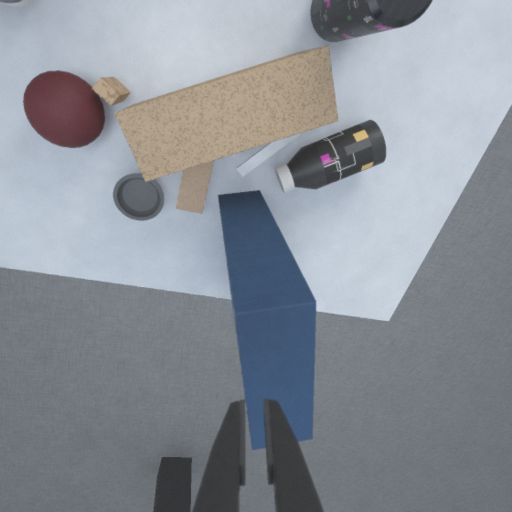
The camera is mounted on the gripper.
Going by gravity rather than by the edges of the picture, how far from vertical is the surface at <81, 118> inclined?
51 deg
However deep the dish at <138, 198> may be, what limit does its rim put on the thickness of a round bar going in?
48 mm
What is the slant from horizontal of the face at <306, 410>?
0 deg
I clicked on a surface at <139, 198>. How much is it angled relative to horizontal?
0 deg
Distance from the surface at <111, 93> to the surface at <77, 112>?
34 mm
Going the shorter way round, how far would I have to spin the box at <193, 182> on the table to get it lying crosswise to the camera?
74 deg
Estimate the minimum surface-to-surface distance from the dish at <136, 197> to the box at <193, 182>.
14 mm
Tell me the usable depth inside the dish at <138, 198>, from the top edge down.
9 mm
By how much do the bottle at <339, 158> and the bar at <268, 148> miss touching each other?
14 mm
